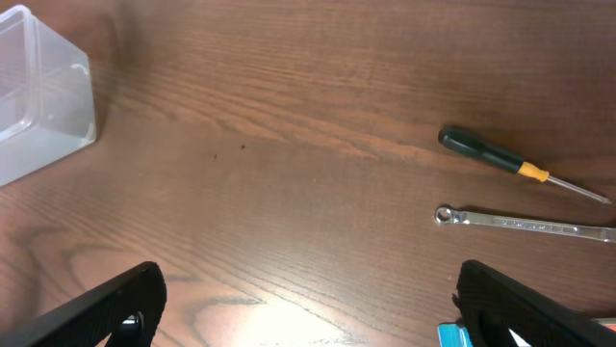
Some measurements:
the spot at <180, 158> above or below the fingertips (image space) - Above.
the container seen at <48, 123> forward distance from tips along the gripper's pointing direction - 295 mm.
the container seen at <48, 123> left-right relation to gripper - Left.
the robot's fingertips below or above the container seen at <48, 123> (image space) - Below.
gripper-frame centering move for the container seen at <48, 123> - Left: 316 mm, down: 32 mm.
